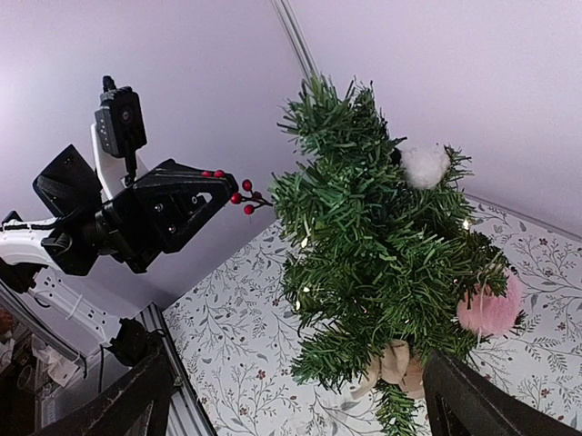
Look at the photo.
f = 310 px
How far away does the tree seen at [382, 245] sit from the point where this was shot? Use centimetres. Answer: 19.6 centimetres.
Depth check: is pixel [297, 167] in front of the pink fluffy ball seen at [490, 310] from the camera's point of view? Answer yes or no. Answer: No.
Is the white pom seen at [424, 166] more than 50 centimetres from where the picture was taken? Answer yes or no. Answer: No.
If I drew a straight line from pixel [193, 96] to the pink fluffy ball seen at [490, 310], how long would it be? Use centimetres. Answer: 72.0 centimetres.
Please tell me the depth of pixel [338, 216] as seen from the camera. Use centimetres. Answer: 18.4 centimetres.
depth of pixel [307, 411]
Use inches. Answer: 16.8 inches.
